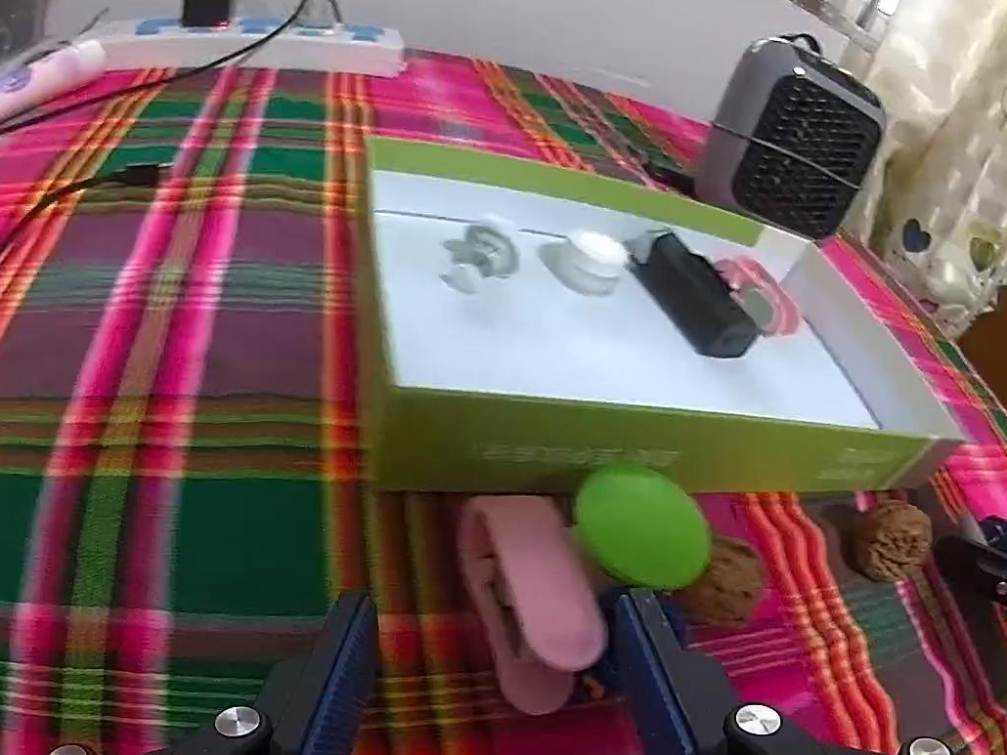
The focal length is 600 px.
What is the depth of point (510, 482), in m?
0.152
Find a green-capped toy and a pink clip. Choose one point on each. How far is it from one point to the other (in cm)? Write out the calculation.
Green-capped toy: pixel (642, 525), depth ≈ 12.9 cm
Pink clip: pixel (530, 613), depth ≈ 11.5 cm
Difference in the image plane ≈ 3.0 cm
Depth difference = 12.9 - 11.5 = 1.4 cm
Straight-line distance = √(difference in the image plane² + depth difference²) = √(3.0² + 1.4²) = 3.3 cm
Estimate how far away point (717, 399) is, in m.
0.217
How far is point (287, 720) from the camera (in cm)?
7.5
